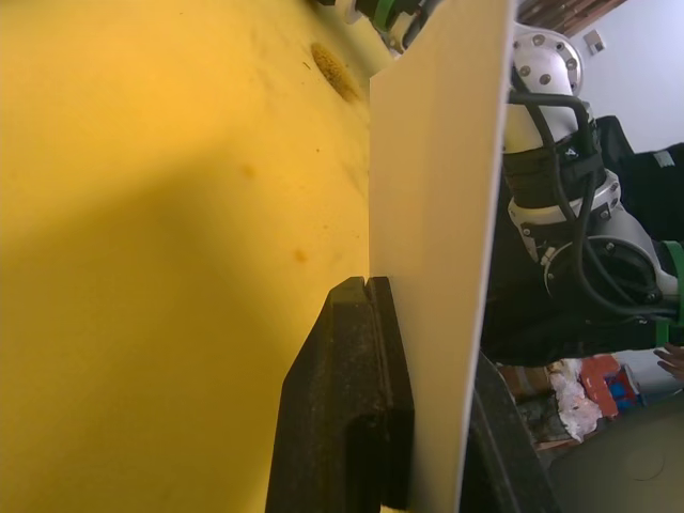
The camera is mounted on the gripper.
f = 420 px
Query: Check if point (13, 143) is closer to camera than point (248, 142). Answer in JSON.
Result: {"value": true}
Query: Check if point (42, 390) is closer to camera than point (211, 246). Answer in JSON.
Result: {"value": true}
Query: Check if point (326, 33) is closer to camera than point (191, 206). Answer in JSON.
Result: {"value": false}
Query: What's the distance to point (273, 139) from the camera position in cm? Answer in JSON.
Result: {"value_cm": 17.8}
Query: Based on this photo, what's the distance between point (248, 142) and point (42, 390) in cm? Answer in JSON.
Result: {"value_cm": 11.1}
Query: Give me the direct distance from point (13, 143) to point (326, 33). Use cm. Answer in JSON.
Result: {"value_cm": 23.6}
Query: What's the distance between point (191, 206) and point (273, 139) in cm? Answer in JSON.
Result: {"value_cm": 6.3}
